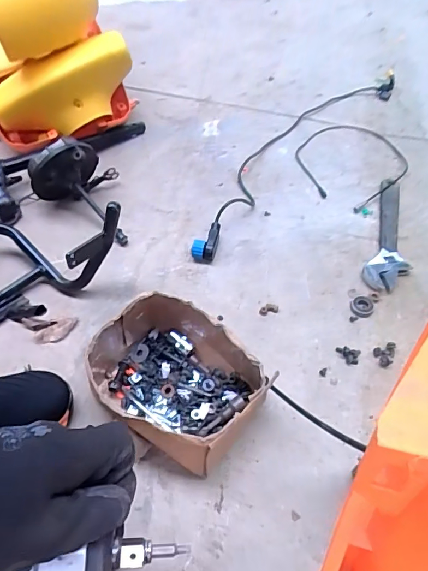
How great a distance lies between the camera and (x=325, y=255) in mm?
739

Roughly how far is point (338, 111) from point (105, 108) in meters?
0.56

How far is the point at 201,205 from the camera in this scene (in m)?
0.82

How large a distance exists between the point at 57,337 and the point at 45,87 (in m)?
0.51

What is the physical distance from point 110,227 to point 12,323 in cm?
20.7

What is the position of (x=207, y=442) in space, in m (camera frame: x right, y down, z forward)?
(-0.007, 0.160, 0.437)

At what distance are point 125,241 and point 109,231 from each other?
0.445 feet

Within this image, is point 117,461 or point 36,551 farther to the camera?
point 117,461

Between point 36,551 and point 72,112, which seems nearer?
point 36,551

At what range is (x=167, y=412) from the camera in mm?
550

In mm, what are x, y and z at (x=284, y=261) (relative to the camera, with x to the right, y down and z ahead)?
(118, -40, 727)

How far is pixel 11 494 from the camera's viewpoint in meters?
0.20

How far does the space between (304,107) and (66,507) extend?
3.443ft

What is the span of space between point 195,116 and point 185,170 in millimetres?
208

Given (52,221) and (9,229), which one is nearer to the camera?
(9,229)

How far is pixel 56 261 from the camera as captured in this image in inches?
28.85

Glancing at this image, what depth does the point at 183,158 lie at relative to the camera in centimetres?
91.3

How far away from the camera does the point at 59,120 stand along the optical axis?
2.890 feet

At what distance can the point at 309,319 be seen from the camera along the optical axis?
0.66 meters

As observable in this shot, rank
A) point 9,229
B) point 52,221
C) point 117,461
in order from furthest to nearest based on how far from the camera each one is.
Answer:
point 52,221 > point 9,229 > point 117,461

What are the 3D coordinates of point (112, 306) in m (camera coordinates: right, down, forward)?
(-0.156, 0.032, 0.659)

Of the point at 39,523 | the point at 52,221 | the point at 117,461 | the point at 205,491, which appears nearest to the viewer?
the point at 39,523

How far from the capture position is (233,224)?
788mm
